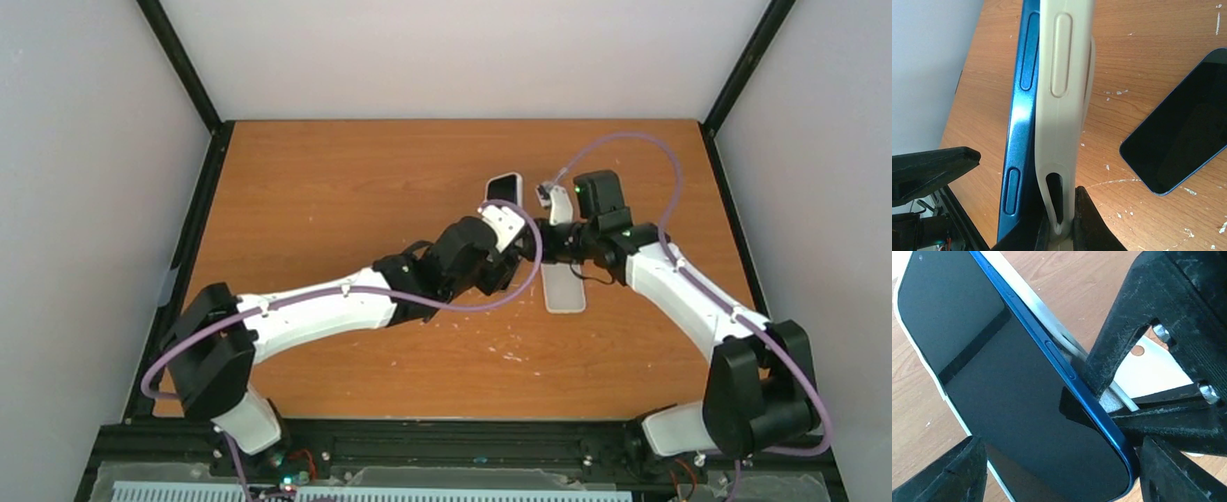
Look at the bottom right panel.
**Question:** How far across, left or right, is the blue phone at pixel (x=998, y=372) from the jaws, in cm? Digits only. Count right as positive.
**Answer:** -2.9

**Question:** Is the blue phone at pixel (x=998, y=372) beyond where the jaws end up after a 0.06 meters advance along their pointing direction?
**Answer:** No

